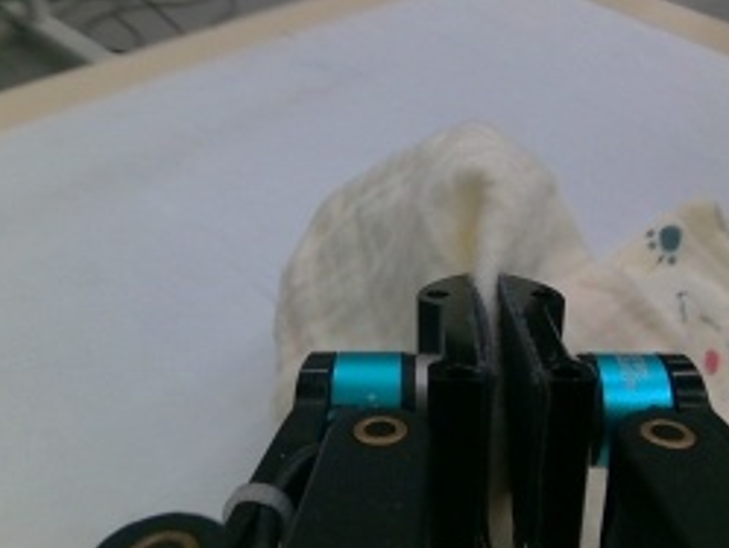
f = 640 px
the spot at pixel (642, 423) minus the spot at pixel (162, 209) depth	-194 mm
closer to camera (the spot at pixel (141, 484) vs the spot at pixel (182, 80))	the spot at pixel (141, 484)
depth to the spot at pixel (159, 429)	190 mm
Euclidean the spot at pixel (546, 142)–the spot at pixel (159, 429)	214 mm
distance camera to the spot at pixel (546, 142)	302 mm
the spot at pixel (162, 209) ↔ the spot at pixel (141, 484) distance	121 mm
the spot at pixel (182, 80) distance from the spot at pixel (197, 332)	173 mm
